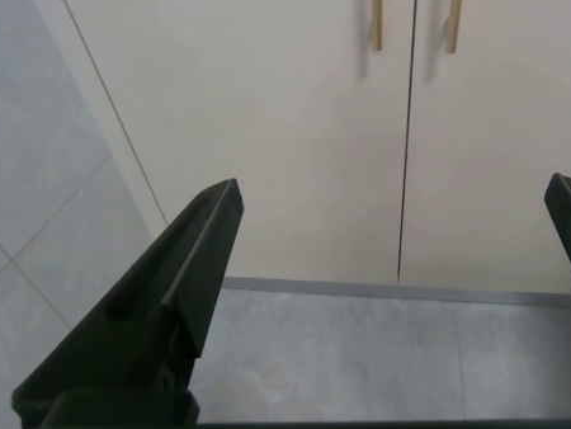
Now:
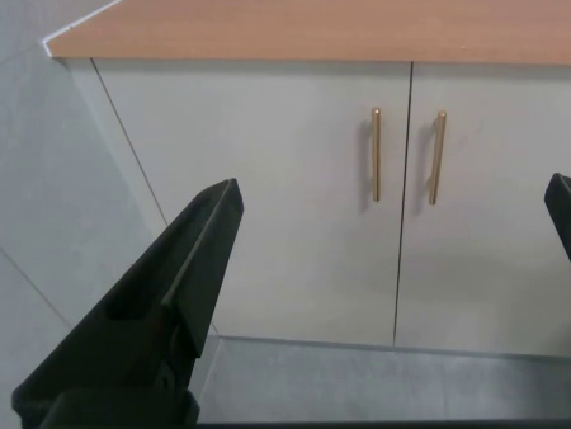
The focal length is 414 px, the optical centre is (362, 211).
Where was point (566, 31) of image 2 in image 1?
out of view
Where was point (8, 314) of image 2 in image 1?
out of view
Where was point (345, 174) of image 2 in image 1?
[338, 16]
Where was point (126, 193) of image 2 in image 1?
[62, 57]
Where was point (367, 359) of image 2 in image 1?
[366, 307]
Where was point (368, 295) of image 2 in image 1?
[368, 210]
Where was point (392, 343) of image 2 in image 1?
[397, 281]
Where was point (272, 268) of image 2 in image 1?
[250, 172]
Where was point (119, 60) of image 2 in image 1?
out of view
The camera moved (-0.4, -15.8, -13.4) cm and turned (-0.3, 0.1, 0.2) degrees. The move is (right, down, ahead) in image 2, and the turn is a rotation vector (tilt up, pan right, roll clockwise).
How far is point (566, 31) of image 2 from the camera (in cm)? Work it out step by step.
In image 1: out of view, so can't triangulate
Depth ≈ 48.2 cm
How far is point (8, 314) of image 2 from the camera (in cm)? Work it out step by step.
In image 1: out of view, so can't triangulate
Depth ≈ 44.3 cm
